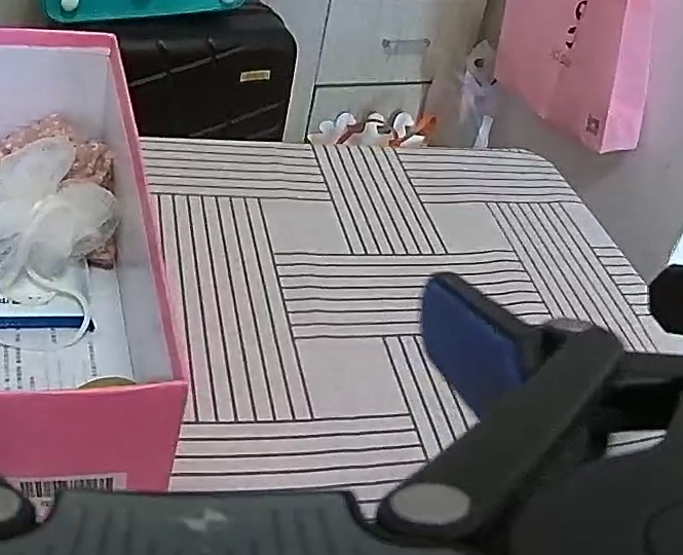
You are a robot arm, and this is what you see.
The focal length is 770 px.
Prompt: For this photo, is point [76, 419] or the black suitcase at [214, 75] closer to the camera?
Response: point [76, 419]

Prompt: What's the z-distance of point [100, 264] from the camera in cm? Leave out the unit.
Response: 44.3

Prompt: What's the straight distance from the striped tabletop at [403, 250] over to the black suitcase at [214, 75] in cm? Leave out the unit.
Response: 61.4

